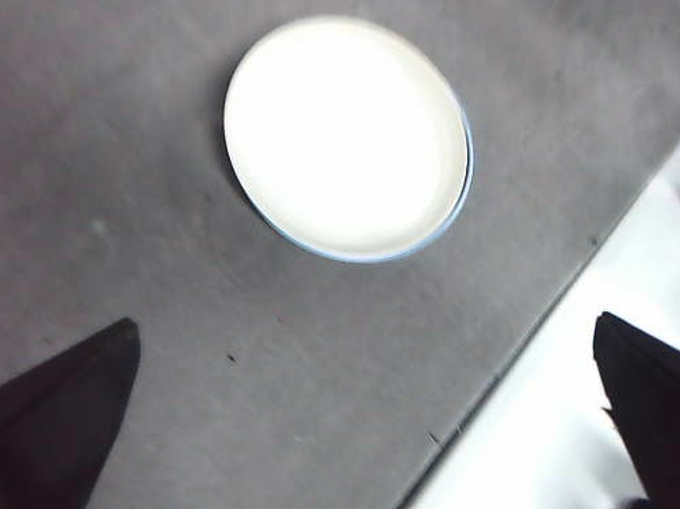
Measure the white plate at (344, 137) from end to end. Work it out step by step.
Physical size ≈ 20.3 cm
Edges: (225, 139), (470, 139)
Apparent size = 470 - 225 = 245 px
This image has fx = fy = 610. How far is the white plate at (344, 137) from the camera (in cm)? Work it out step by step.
Distance = focal length · physical size / apparent size = 610 · 20.3 / 245 = 50.5 cm
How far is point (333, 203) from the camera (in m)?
0.493
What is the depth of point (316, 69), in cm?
52.4
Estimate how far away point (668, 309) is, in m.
0.532
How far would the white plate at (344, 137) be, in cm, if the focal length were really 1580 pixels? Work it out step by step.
Distance = focal length · physical size / apparent size = 1580 · 20.3 / 245 = 130.9 cm
